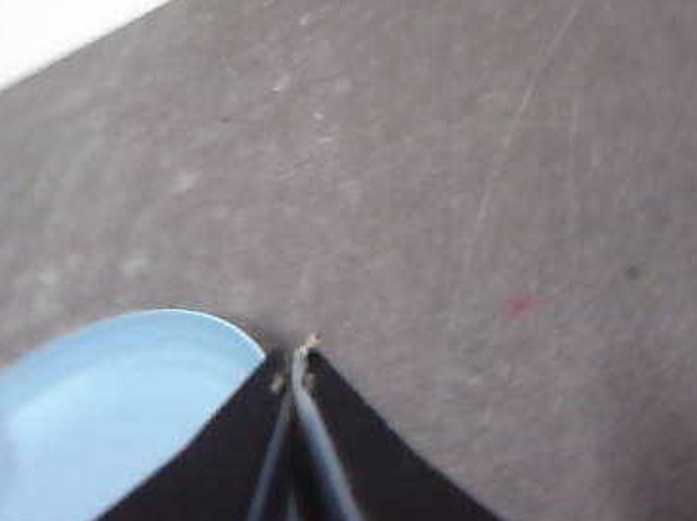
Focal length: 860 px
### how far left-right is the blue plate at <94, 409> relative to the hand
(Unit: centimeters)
left 8.1

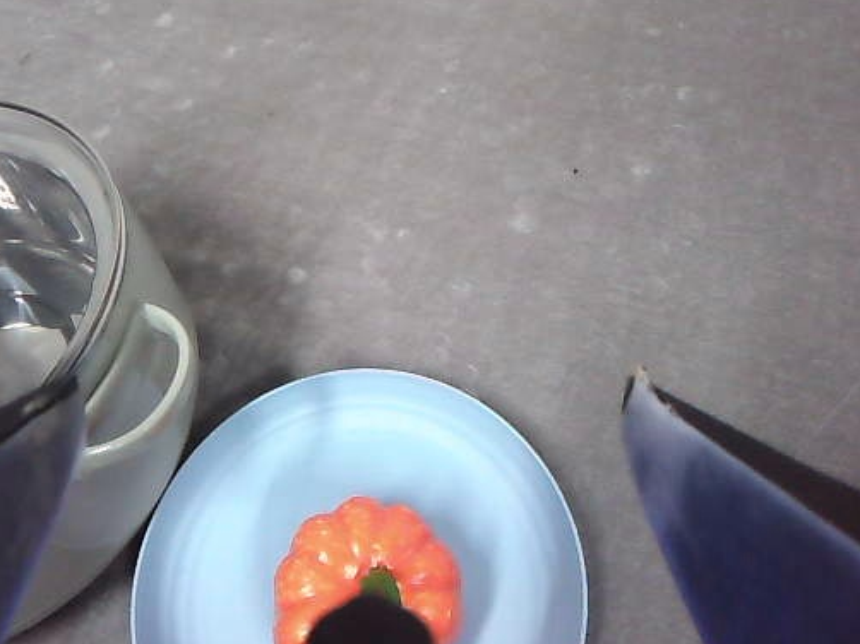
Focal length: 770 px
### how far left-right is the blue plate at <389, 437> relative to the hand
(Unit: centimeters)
right 1.8

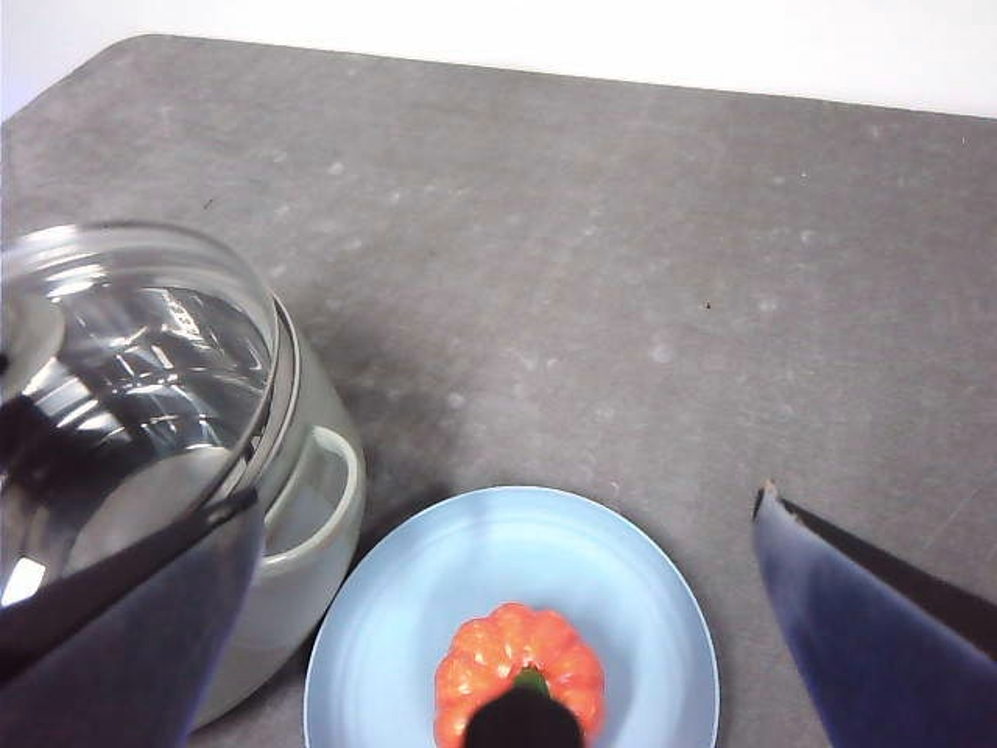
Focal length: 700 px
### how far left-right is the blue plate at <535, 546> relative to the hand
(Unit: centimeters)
right 1.4

